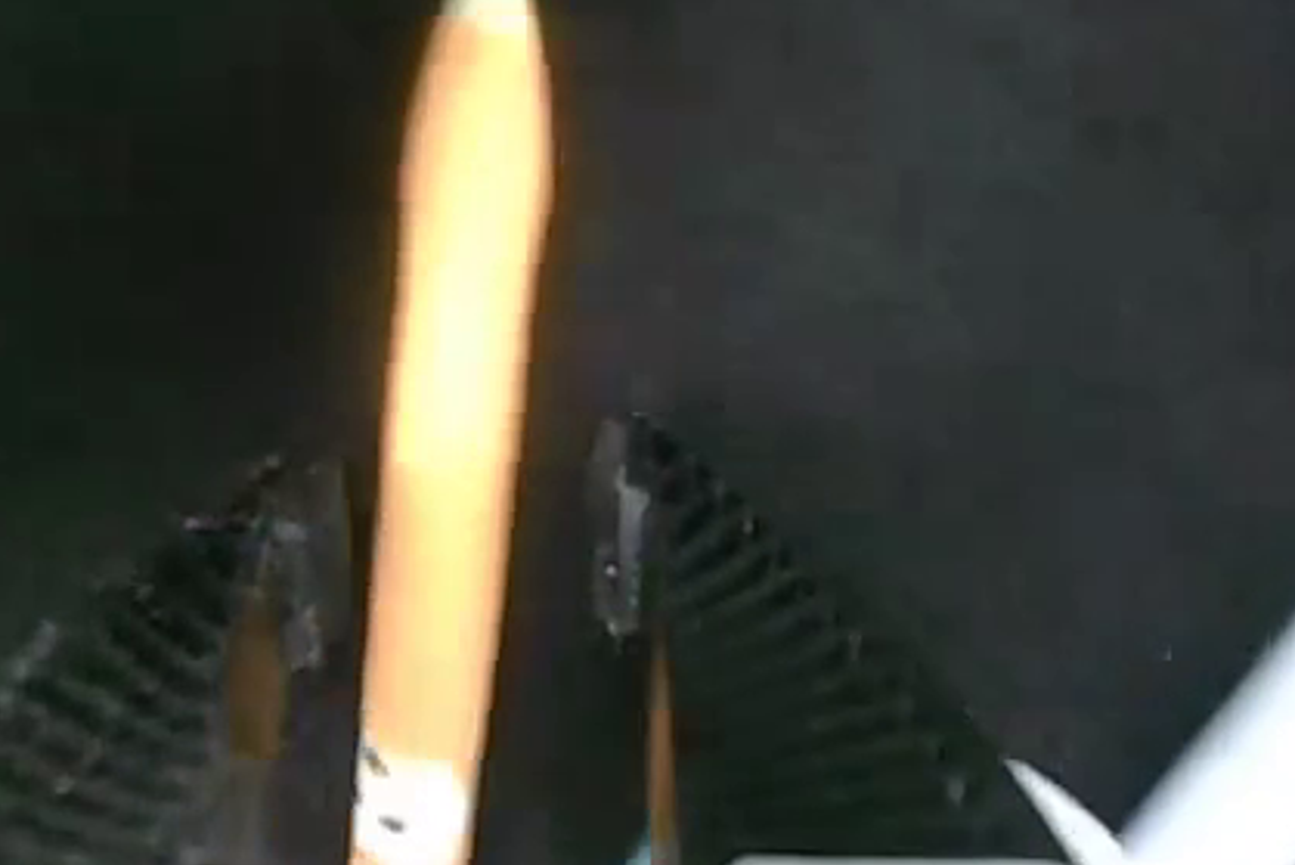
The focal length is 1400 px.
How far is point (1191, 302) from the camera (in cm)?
12.6
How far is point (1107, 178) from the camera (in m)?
0.12
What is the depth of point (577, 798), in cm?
13.5
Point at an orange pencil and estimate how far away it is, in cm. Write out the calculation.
Position in the image: (472, 190)
Edge pixels: (379, 495), (511, 510)
Size in the image = sqrt((511 - 379)^2 + (510 - 495)^2) = 133 px
Physical size ≈ 1.1 cm
Depth = focal length * physical size / size in the image = 1400 * 1.1 / 133 = 11.6 cm
